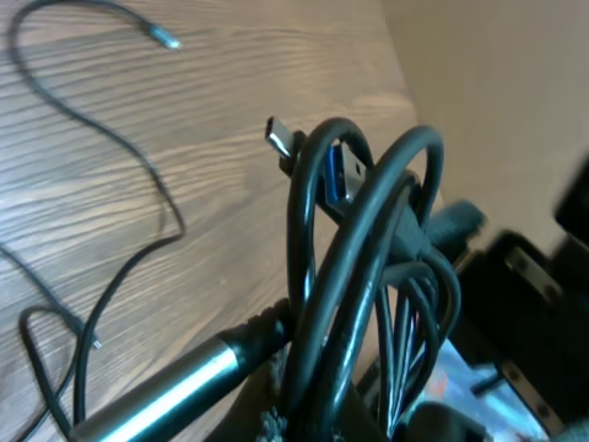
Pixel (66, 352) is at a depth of thirty centimetres.
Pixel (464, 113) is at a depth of eighty centimetres.
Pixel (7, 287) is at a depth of twenty-eight centimetres.
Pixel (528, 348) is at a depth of twenty centimetres.
